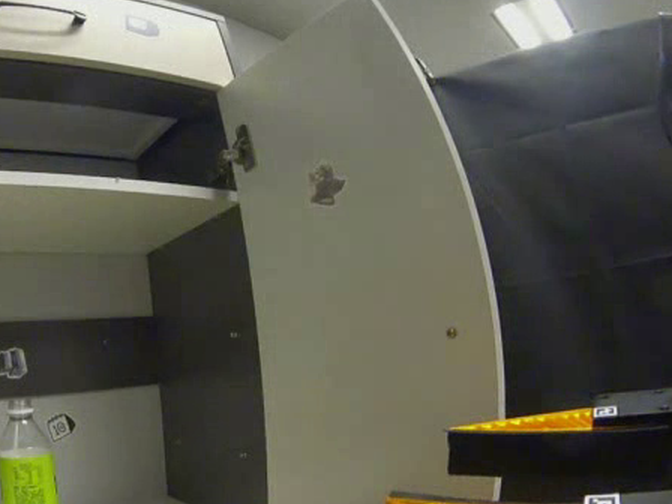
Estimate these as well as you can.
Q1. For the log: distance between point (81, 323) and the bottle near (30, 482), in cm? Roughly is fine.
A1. 29 centimeters

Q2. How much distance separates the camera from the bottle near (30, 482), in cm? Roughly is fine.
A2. 35 centimeters

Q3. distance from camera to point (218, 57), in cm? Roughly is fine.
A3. 59 centimeters

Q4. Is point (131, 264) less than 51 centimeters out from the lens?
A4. Nope

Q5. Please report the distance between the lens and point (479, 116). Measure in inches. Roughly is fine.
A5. 49 inches

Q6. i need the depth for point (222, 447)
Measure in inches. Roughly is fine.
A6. 21 inches

